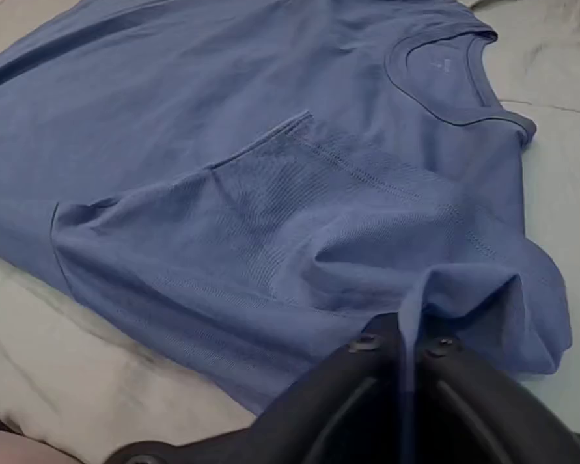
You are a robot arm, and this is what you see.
What depth does the camera see the point at (504, 0) at? Answer in inches. Roughly is fine. Leave out the unit.
16
I'd like the distance from the camera to the point at (133, 328). Answer in inches. Roughly is fine. Leave out the unit.
6
what is distance of the point at (138, 285) to the camera
Answer in inches. Roughly is fine. Leave out the unit.
6
quick check: the point at (408, 132) or the point at (288, 73) closer to cam?
point at (408, 132)
is the point at (90, 108) nearer to camera compared to the point at (106, 224)
No.
